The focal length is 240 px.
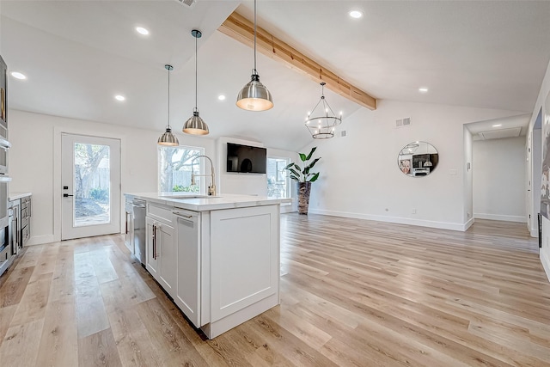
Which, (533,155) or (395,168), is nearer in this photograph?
(533,155)

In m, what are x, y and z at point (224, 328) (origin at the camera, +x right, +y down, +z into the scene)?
(-0.37, 1.07, 1.75)

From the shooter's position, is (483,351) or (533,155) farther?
(533,155)

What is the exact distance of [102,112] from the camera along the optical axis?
4527mm

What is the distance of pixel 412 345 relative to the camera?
5.16 ft

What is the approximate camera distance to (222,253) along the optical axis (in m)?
1.72

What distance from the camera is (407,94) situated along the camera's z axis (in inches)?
201

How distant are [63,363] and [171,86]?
4.01 m

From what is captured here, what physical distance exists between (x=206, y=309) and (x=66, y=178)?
4.54 m

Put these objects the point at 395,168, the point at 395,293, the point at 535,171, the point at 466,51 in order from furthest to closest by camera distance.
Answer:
the point at 395,168, the point at 535,171, the point at 466,51, the point at 395,293

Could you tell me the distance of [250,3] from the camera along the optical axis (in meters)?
2.86

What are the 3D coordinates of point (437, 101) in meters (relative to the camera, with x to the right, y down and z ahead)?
(3.57, -1.79, 5.18)

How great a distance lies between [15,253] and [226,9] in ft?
13.2

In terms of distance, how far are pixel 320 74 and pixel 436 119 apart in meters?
3.15

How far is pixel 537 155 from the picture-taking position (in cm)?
429

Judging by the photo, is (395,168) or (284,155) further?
(284,155)

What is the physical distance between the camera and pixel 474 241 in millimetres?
4316

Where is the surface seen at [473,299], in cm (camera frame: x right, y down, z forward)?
(183, 107, 218)

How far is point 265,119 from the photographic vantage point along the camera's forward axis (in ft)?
20.5

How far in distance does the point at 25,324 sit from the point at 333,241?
151 inches

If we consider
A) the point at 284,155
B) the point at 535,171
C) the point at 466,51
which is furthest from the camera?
the point at 284,155

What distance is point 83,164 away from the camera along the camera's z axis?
4.62m

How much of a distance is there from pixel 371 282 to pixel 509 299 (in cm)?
117
